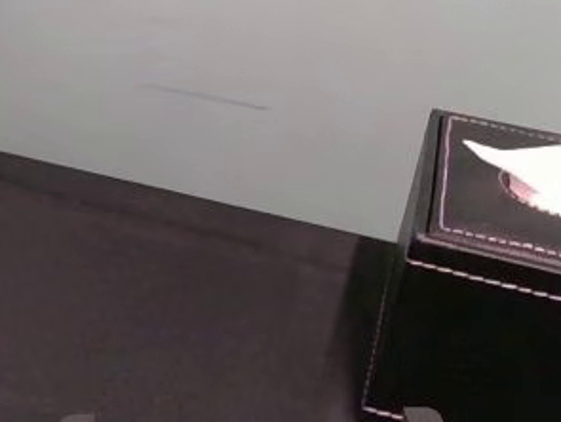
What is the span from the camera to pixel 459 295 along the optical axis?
0.274 meters

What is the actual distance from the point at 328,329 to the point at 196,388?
77 mm

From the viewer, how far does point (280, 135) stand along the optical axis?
27.93 inches

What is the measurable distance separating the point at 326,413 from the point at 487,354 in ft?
0.246

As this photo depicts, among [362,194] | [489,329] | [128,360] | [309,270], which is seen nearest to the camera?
[489,329]

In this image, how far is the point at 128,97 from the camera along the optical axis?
0.725m

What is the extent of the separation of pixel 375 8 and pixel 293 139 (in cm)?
14.3

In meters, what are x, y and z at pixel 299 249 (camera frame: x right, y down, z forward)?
(0.010, 0.022, 0.422)

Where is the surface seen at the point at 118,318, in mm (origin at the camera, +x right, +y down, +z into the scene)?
(-77, 51, 350)

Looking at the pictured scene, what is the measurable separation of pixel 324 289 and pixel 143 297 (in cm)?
9.4

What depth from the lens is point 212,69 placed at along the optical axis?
2.271ft

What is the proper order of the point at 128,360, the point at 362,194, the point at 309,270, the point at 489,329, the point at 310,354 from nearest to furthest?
the point at 489,329
the point at 128,360
the point at 310,354
the point at 309,270
the point at 362,194

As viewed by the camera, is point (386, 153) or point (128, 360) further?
point (386, 153)

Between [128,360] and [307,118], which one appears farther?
[307,118]

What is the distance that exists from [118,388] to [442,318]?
135 millimetres

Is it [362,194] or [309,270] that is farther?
[362,194]

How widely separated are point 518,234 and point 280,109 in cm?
43.8

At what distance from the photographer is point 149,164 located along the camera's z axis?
75.6 cm

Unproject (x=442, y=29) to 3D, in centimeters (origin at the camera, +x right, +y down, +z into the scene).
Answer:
(13.2, -15.1, 63.3)

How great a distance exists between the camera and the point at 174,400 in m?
0.312

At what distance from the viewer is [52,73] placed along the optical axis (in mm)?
731

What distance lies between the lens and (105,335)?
13.31 inches

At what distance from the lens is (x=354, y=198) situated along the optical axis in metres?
0.724
